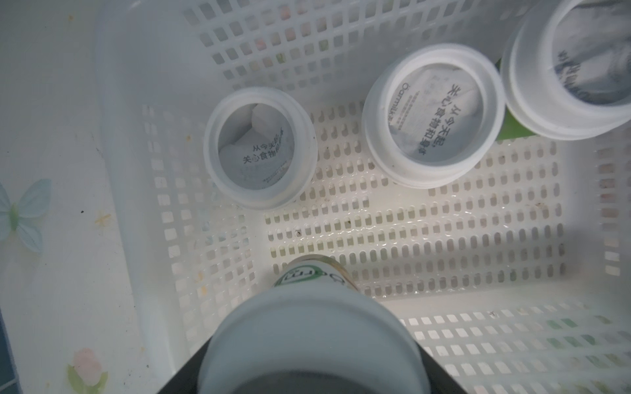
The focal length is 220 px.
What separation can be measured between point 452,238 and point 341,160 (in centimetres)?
12.0

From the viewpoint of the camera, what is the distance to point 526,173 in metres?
0.187

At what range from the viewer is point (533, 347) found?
0.160 metres

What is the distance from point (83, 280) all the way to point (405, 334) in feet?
1.175

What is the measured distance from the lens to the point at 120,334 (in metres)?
0.261

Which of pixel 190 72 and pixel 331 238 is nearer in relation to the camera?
pixel 190 72

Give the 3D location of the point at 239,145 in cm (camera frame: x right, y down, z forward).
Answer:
(-4.6, -4.0, 14.5)

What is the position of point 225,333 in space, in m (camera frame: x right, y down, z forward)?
(-0.025, 0.034, 0.065)

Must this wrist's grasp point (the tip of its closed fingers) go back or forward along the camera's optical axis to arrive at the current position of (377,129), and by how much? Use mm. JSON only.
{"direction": "forward", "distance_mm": 30}

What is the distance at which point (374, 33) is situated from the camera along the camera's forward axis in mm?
150

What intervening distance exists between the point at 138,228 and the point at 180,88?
0.093 meters

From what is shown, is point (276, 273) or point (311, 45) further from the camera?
point (276, 273)

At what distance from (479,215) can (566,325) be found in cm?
9.6

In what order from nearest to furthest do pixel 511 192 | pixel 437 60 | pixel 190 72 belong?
1. pixel 437 60
2. pixel 190 72
3. pixel 511 192

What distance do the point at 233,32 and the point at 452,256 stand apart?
0.237 m

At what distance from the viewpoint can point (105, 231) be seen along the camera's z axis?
9.97 inches

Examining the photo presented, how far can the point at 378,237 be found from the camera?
0.208 metres

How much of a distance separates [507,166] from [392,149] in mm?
139

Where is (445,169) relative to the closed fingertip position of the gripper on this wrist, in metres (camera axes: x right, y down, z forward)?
(0.075, -0.071, 0.025)

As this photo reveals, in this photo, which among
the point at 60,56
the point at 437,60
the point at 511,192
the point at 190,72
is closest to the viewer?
the point at 437,60

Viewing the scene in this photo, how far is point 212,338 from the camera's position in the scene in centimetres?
7.1

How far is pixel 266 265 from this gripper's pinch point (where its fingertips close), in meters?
0.131

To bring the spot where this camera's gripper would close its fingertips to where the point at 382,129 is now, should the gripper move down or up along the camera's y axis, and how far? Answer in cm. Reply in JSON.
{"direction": "up", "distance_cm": 9.2}

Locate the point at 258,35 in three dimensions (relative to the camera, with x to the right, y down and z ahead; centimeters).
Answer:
(-3.2, -10.6, 14.2)

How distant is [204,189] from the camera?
17.1cm

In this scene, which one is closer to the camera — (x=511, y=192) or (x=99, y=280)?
(x=511, y=192)

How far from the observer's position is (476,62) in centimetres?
11.3
